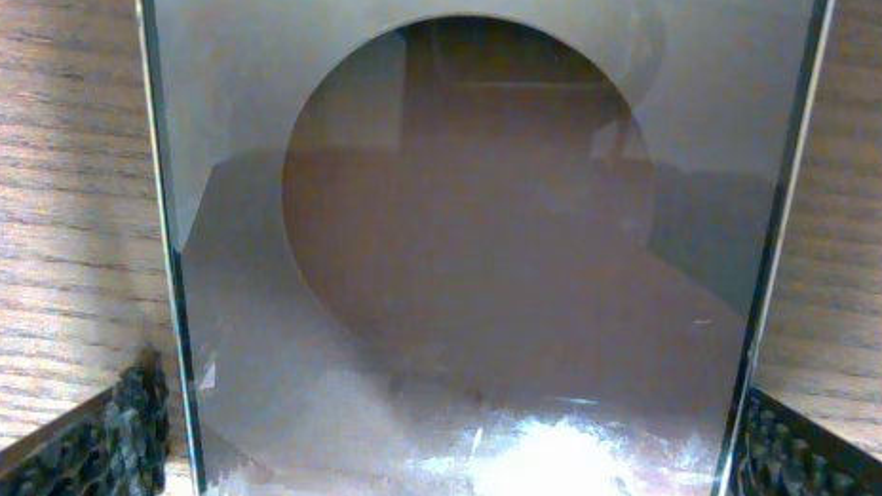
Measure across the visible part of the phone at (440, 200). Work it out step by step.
Real span ~ 8.5 cm
Edges: (162, 200), (789, 200)
Span in pixels = 789 - 162 = 627 px
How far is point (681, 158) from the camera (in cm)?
7.9
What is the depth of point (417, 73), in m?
0.076
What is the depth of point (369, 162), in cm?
8.0
